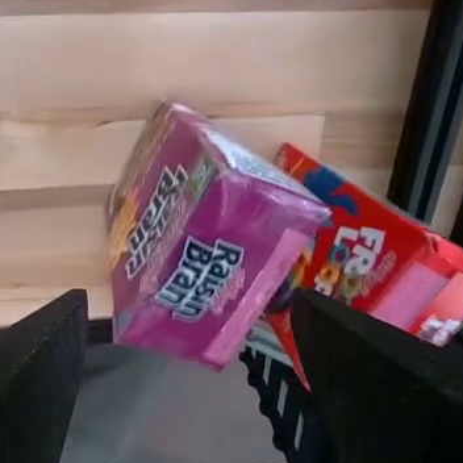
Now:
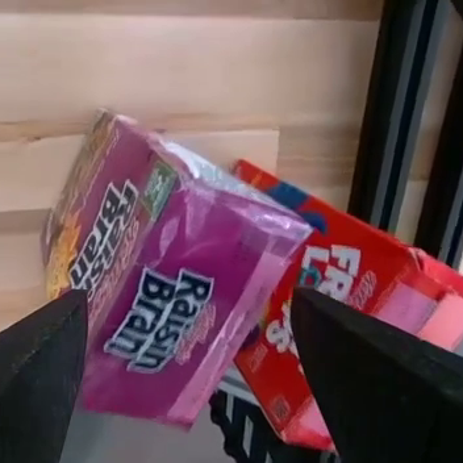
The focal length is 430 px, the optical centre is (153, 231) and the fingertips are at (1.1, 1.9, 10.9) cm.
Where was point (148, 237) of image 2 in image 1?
[192, 214]
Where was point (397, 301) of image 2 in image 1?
[413, 277]
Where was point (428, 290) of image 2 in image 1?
[440, 268]
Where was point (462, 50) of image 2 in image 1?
out of view
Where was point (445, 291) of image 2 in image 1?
[456, 270]
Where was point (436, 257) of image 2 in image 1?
out of view
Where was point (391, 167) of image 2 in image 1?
[431, 155]
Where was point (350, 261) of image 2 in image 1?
[375, 240]
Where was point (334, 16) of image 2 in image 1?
[383, 6]
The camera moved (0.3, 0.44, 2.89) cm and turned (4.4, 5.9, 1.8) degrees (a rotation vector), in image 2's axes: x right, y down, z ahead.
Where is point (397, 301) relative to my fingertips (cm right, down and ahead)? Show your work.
In image 1: (413, 277)
Lens distortion: small
With the camera's turn undone = (413, 277) rotated by (-4.4, -5.9, -1.8) degrees = (360, 300)
Shift in x = 360 - 397 = -37 px
Pixels from centre = 360 - 153 = 207 px
Depth = (focal length * move right - pixels from centre * move ahead) / shift = (430 * 0.3 - 207 * 2.89) / (-37) = (129 - 598.23) / (-37) = -469.23 / (-37) = 12.7 cm
Right of the camera = (x - centre x) * depth / focal length = (397 - 153) * 12.7 / 430 = 7.2 cm
Down from the camera = (y - centre y) * depth / focal length = (301 - 231) * 12.7 / 430 = 2.1 cm
Offset = (right, down, depth) - fingertips = (7.2, 2.1, 12.7) - (1.1, 1.9, 10.9) = (6.1, 0.2, 1.8) cm
Would closing now pinch that exact spot? no
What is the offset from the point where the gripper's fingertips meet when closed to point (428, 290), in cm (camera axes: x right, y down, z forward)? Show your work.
In image 1: (440, 268)
Lens distortion: small
With the camera's turn undone = (440, 268) rotated by (-4.4, -5.9, -1.8) degrees = (383, 290)
Shift in x = 383 - 428 = -45 px
Pixels from centre = 383 - 153 = 230 px
Depth = (focal length * move right - pixels from centre * move ahead) / shift = (430 * 0.3 - 230 * 2.89) / (-45) = (129 - 664.7) / (-45) = -535.7 / (-45) = 11.9 cm
Right of the camera = (x - centre x) * depth / focal length = (428 - 153) * 11.9 / 430 = 7.6 cm
Down from the camera = (y - centre y) * depth / focal length = (290 - 231) * 11.9 / 430 = 1.6 cm
Offset = (right, down, depth) - fingertips = (7.6, 1.6, 11.9) - (1.1, 1.9, 10.9) = (6.5, -0.3, 1.0) cm
Would closing now pinch that exact spot? no
